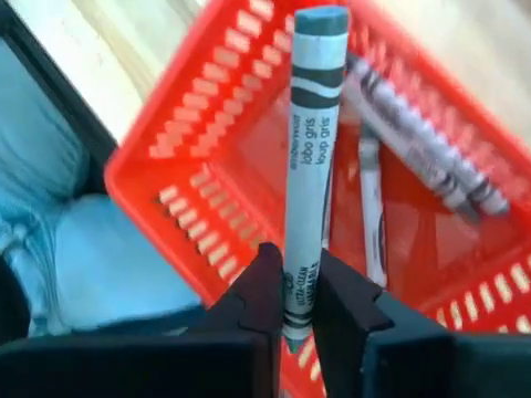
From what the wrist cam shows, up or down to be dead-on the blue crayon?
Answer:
Up
